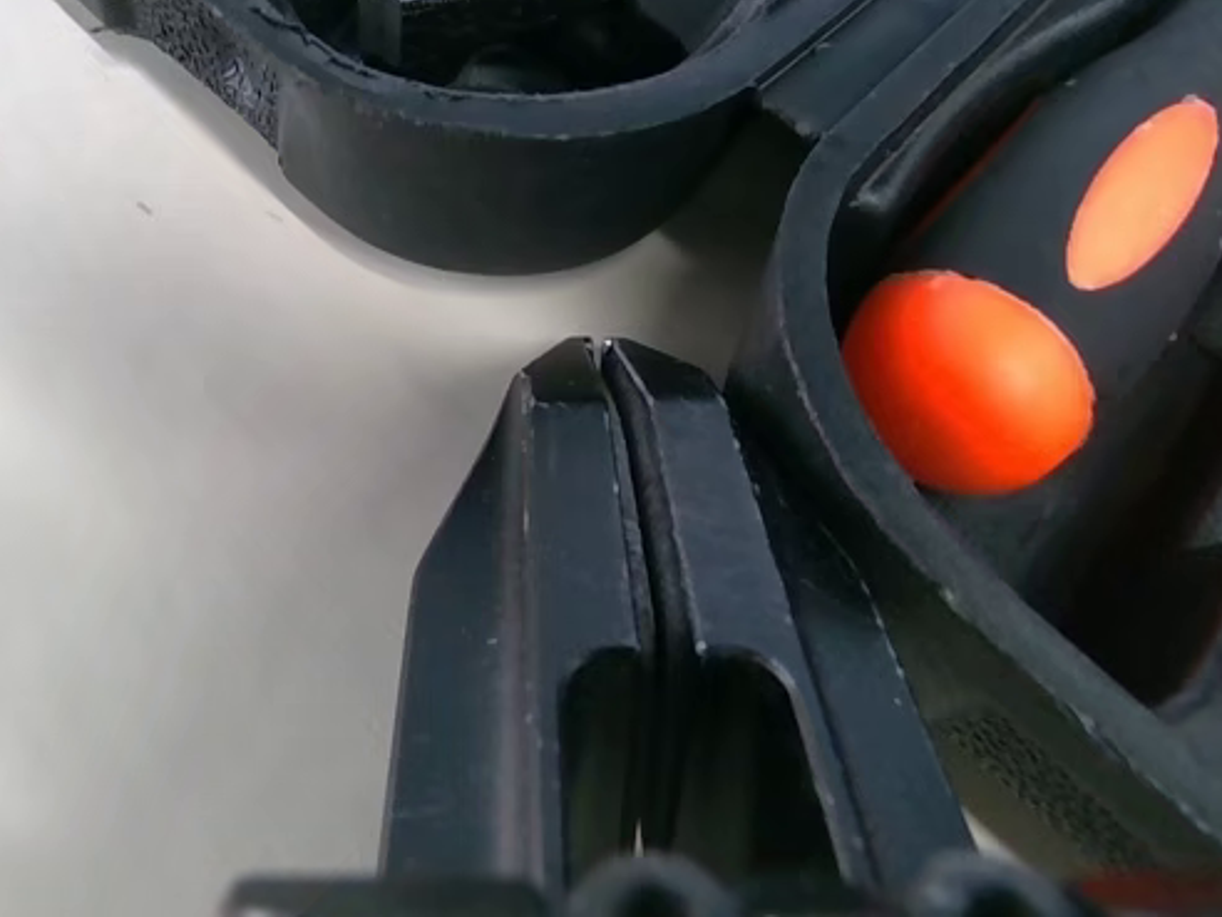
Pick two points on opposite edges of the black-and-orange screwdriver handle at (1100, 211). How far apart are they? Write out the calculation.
Physical span ≈ 2.1 cm
Edges: (1008, 133), (1199, 296)
Span in pixels = sqrt((1199 - 1008)^2 + (296 - 133)^2) = 251 px
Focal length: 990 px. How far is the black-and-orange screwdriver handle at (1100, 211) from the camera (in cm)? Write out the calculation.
Depth = focal length * physical span / span in pixels = 990 * 2.1 / 251 = 8.3 cm
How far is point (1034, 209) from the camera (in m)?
0.081
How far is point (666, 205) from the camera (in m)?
0.096
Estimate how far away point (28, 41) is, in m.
0.112
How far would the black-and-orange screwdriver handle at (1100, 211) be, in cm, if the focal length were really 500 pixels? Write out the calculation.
Depth = focal length * physical span / span in pixels = 500 * 2.1 / 251 = 4.2 cm
